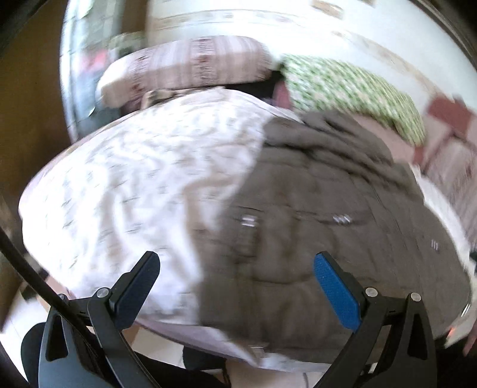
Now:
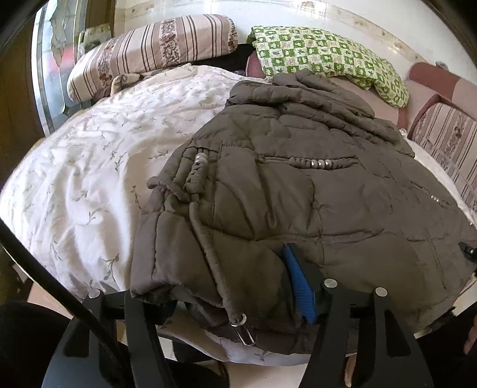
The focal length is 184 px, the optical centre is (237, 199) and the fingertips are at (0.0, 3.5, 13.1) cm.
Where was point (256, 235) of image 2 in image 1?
[291, 281]
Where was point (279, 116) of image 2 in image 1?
[309, 164]
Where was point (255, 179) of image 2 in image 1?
[292, 237]
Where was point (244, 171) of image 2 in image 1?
[284, 231]
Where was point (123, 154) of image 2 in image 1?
[176, 193]
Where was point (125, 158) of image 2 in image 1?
[180, 200]
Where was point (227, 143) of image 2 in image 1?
[269, 202]
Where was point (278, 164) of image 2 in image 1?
[308, 220]
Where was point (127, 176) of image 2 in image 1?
[186, 220]
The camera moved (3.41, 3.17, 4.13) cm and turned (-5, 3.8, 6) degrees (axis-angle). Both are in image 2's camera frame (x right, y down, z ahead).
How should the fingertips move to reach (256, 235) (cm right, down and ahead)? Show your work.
Match in image 1: (291, 281)
Lens distortion: too large to triangulate
Depth ≈ 11.3 cm
Right of the camera = (x − centre x) × depth / focal length = (256 − 237) × 11.3 / 184 = 1.2 cm
Down from the camera = (y − centre y) × depth / focal length = (235 − 199) × 11.3 / 184 = 2.2 cm
Offset = (right, down, depth) − fingertips = (1.2, 2.2, 11.3) − (0.0, 3.5, 13.1) = (1.2, -1.3, -1.8) cm
Between the fingers? maybe
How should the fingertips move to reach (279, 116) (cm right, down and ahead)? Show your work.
Match in image 1: (309, 164)
Lens distortion: too large to triangulate
Depth ≈ 27.7 cm
Right of the camera ≈ 7.0 cm
Down from the camera ≈ -13.8 cm
Offset = (right, down, depth) − fingertips = (7.0, -13.8, 27.7) − (0.0, 3.5, 13.1) = (7.0, -17.3, 14.6) cm
Between the fingers? no
